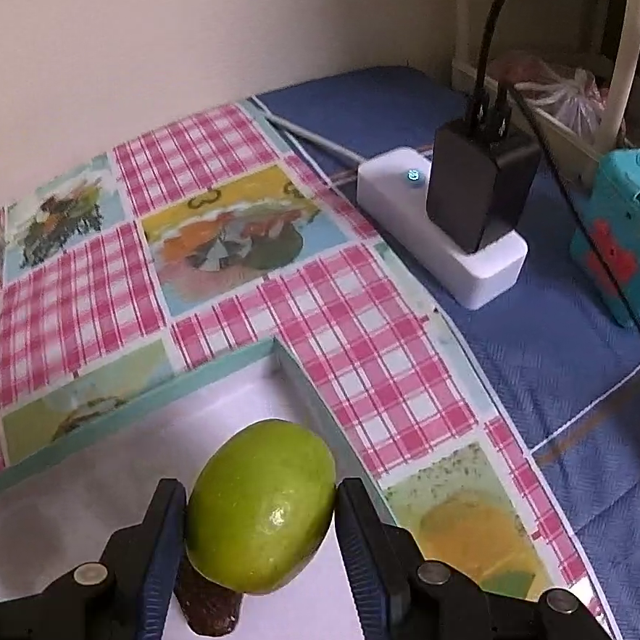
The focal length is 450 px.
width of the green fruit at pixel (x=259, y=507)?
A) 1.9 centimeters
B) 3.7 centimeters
B) 3.7 centimeters
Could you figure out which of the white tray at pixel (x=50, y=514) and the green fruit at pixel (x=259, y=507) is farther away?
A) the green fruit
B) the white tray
B) the white tray
